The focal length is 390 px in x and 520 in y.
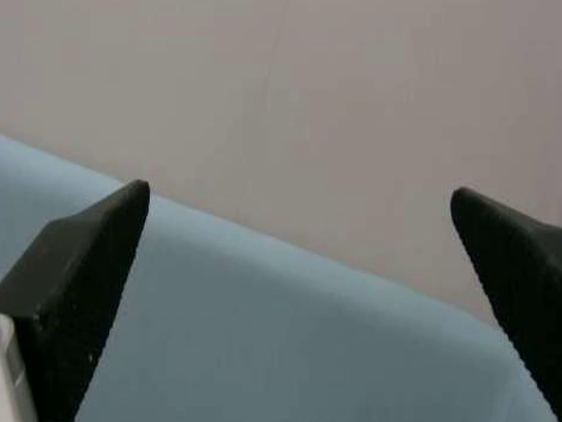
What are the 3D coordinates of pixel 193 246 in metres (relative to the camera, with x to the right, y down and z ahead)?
(-0.071, 0.021, 0.307)

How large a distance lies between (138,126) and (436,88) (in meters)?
0.33

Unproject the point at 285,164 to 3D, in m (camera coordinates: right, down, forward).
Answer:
(0.005, -0.038, 0.423)

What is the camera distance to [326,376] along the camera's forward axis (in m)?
0.32

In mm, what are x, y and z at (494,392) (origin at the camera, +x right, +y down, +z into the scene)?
(188, 120, 344)

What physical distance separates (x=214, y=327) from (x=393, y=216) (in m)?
0.23

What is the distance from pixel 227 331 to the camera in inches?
12.26

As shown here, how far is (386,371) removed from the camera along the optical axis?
0.33m

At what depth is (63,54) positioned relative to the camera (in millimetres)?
388

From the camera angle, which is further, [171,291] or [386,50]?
[386,50]

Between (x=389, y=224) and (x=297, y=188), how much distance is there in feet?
0.36

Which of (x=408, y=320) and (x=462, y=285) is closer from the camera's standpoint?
(x=408, y=320)

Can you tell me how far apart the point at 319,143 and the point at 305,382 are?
19.5 centimetres

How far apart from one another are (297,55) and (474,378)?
0.29 metres

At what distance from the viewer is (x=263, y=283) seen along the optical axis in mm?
313

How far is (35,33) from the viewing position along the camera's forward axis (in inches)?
15.08

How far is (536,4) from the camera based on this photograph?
1.459ft

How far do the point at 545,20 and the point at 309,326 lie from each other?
39.2 centimetres

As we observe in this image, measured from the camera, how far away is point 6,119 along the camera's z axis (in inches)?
15.17

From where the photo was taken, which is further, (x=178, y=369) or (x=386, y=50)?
(x=386, y=50)

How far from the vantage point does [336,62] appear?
42.3 cm
